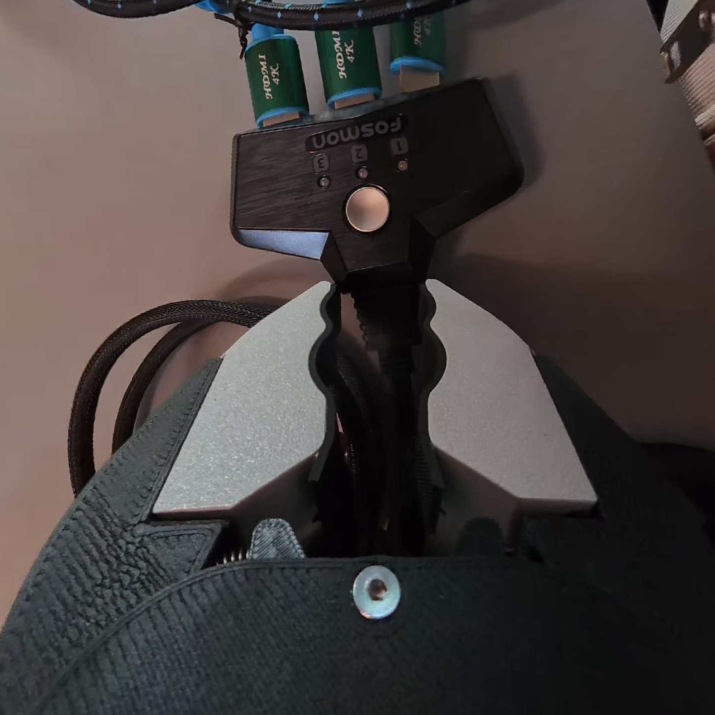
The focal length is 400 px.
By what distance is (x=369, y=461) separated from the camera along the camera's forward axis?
15.1 cm

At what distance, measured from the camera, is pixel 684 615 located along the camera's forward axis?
52mm

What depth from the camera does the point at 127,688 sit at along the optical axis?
48 millimetres

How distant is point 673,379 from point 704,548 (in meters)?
0.080

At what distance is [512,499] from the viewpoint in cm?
6.5

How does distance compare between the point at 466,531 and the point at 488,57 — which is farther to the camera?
the point at 488,57

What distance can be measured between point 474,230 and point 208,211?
12.3 cm

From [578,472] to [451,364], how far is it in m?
0.033

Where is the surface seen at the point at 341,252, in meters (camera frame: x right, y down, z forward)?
(-0.005, -0.035, 0.130)

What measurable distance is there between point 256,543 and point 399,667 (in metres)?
0.025

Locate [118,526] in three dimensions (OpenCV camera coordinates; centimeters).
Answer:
(-3.5, 2.5, 6.6)

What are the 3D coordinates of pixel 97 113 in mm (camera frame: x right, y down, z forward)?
(-141, -134, 215)

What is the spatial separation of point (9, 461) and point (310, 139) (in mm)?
236

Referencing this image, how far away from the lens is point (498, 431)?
0.075 metres

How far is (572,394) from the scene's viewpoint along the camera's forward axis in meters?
0.082

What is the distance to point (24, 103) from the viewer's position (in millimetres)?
238

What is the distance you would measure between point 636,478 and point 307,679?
0.057 metres

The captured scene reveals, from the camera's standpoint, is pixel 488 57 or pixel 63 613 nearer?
pixel 63 613

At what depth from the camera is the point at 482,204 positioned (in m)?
0.126

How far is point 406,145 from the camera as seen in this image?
124mm
